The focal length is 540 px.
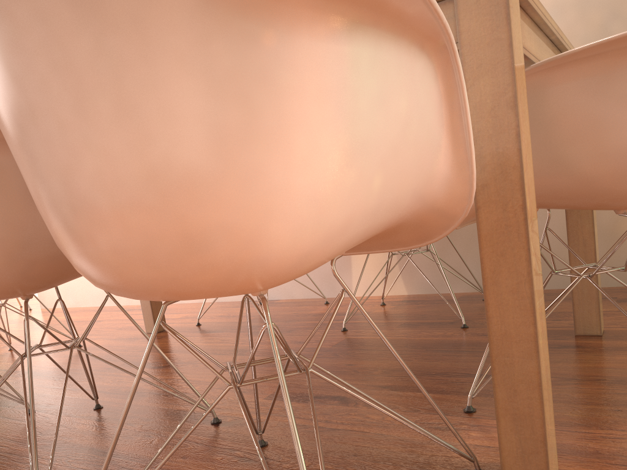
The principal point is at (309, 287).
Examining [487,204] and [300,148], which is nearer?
[300,148]

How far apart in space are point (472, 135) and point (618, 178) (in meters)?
0.44

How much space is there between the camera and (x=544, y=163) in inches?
41.6

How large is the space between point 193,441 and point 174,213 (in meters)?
0.86

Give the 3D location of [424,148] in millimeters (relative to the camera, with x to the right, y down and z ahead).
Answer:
(157, -190, 738)

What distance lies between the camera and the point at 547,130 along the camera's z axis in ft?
3.35

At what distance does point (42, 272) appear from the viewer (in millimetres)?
1072

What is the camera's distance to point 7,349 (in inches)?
114

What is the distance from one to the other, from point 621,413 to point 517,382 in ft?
1.38

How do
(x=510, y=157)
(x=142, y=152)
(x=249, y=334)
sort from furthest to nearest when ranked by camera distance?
1. (x=249, y=334)
2. (x=510, y=157)
3. (x=142, y=152)

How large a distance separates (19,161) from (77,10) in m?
0.24

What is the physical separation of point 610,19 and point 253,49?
7.18 ft

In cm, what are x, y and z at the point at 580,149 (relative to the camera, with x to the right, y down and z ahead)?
(51, -26, 101)

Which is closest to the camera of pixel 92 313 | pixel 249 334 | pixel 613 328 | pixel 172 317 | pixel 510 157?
pixel 510 157

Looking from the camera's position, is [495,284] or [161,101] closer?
[161,101]

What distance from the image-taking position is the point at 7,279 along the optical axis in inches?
40.9

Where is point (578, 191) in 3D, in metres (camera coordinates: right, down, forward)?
(0.53, -0.19, 1.07)

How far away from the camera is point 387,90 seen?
63 cm

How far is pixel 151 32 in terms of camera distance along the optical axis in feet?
1.62

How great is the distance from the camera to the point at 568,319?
1.88m

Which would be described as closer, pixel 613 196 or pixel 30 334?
pixel 613 196

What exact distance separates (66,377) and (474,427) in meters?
0.89

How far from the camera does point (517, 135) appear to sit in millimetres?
783
